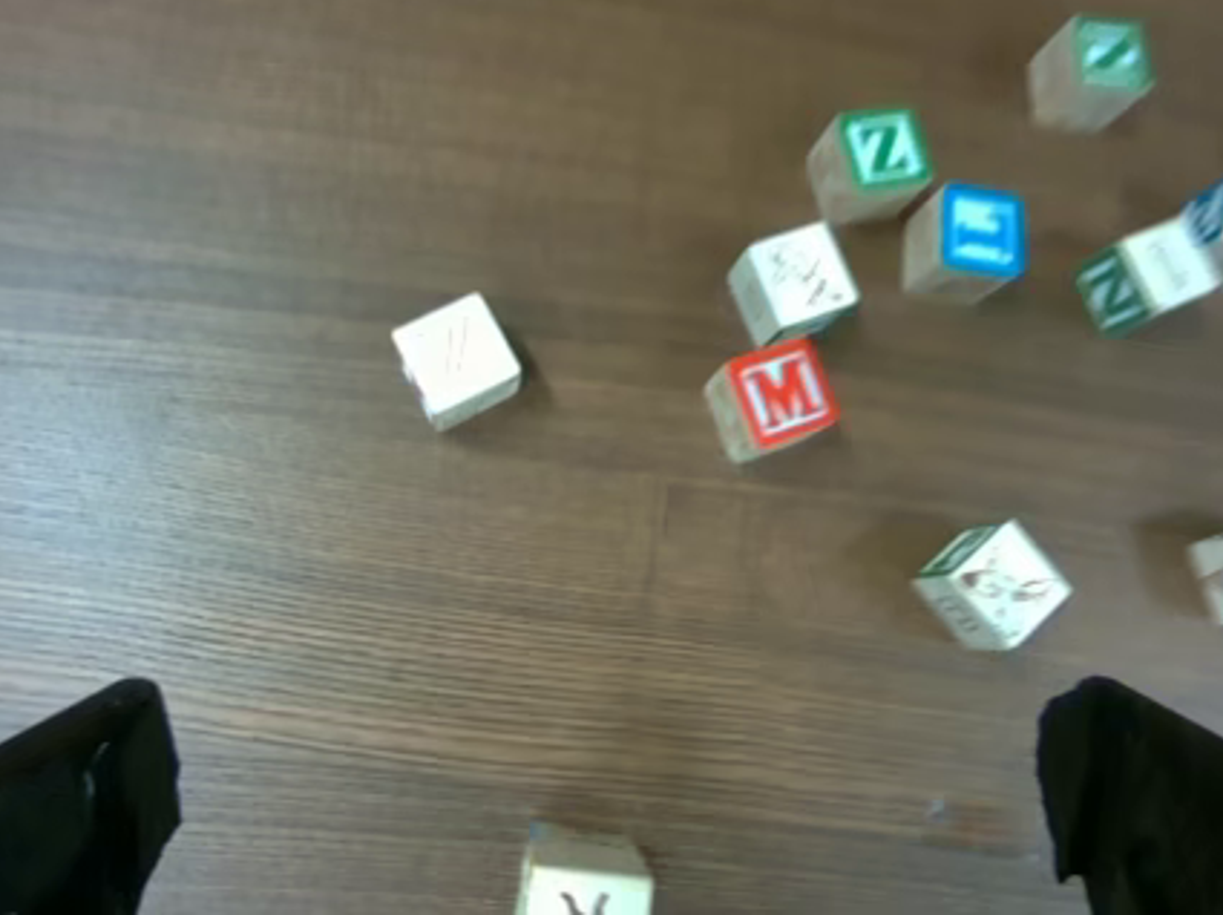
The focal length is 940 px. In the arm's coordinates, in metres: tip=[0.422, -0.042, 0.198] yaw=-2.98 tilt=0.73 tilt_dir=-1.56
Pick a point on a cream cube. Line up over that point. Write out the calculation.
Cream cube: at (789, 277)
Going straight down, the gripper lands at: (529, 678)
Error right in the image ≈ 0.081 m
Error up in the image ≈ 0.129 m
Image right, in the arm's axes = (cos(yaw), sin(yaw)) = (cos(-2.98), sin(-2.98)) = (-0.987, -0.161)
Image up, in the arm's axes = (-sin(yaw), cos(yaw)) = (0.161, -0.987)
Move = error right * image right + error up * image up = 0.081 * (-0.987, -0.161) + 0.129 * (0.161, -0.987) = (-0.059, -0.140) m
New position = tip + move = (0.422, -0.042) + (-0.059, -0.140) = (0.363, -0.182) m
Distance to move = sqrt((-0.059)^2 + (-0.140)^2) = 0.152 m
Already lined up (within 0.02 m)? 0.152 >= 0.02, so no
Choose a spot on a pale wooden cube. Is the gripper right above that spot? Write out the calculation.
Pale wooden cube: at (988, 585)
Going straight down, the gripper lands at: (529, 678)
Error right in the image ≈ 0.141 m
Error up in the image ≈ 0.029 m
Image right, in the arm's axes = (cos(yaw), sin(yaw)) = (cos(-2.98), sin(-2.98)) = (-0.987, -0.161)
Image up, in the arm's axes = (-sin(yaw), cos(yaw)) = (0.161, -0.987)
Move = error right * image right + error up * image up = 0.141 * (-0.987, -0.161) + 0.029 * (0.161, -0.987) = (-0.134, -0.051) m
New position = tip + move = (0.422, -0.042) + (-0.134, -0.051) = (0.288, -0.093) m
Distance to move = sqrt((-0.134)^2 + (-0.051)^2) = 0.143 m
Lined up (within 0.02 m)? 0.143 >= 0.02, so no
